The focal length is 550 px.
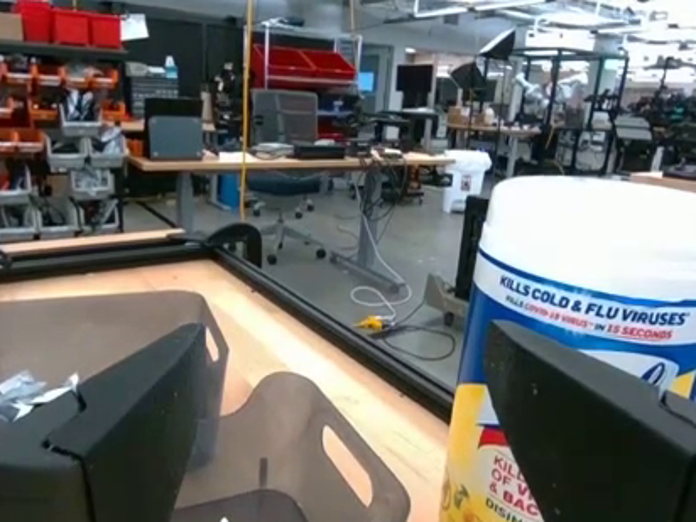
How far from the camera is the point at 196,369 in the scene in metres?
0.096

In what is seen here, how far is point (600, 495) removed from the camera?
7.7 cm

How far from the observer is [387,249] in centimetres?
366.9

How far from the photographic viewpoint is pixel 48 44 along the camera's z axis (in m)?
1.901

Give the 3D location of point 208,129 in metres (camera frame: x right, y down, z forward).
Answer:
(-0.654, -0.616, 2.478)

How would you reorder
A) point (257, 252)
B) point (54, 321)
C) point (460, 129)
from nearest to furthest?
point (54, 321) → point (257, 252) → point (460, 129)

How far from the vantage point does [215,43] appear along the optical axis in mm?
4226

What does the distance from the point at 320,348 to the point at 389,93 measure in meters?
4.942

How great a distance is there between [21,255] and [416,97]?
14.489 feet

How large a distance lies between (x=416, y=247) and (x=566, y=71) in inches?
99.01

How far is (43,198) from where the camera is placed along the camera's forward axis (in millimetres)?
2090

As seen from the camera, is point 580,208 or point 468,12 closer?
point 580,208

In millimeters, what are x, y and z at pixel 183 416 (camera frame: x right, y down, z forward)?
(-28, 26, 89)

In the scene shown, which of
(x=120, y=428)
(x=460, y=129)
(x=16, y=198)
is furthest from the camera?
(x=460, y=129)

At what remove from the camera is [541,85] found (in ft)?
16.213

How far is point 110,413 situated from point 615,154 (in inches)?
193.80

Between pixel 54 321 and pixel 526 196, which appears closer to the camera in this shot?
pixel 526 196

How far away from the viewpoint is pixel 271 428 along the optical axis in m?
0.369

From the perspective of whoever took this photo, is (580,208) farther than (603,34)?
No

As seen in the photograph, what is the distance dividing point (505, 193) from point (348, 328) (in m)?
0.339

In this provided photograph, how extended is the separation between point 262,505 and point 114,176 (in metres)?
2.079

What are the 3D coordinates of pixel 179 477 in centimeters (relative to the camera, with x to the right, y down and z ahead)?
(-2.8, 3.6, 8.9)

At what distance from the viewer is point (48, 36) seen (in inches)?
75.60
